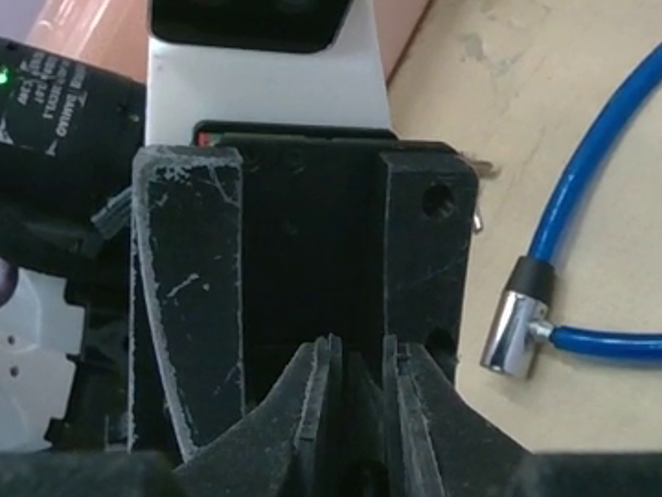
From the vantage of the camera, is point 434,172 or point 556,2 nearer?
point 434,172

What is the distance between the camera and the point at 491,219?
46.7 centimetres

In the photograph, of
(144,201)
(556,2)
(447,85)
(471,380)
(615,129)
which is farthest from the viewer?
(447,85)

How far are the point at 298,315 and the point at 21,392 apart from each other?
1.080 feet

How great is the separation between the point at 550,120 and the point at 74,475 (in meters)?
0.450

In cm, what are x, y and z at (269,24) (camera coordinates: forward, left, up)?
(17.3, 1.3, 4.9)

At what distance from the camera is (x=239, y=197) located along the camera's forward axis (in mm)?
164

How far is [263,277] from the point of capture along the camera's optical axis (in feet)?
0.563

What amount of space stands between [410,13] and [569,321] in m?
0.292

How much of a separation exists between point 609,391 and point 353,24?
0.819 feet

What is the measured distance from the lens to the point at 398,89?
0.591 metres

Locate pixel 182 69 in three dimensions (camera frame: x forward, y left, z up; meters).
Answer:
(0.179, 0.033, 0.040)

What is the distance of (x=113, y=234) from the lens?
0.837 ft

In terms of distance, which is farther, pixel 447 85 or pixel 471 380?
pixel 447 85

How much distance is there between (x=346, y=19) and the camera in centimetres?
17.5

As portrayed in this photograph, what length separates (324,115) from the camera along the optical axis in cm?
18.5

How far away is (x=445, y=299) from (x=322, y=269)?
28mm

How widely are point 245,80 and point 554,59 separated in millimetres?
337

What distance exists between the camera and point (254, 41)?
0.178 metres

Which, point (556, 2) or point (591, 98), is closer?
point (591, 98)

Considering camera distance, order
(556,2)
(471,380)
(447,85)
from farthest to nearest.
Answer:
(447,85), (556,2), (471,380)

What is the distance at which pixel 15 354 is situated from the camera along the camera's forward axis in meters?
0.445

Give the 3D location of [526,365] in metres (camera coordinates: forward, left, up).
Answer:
(0.402, -0.099, -0.058)
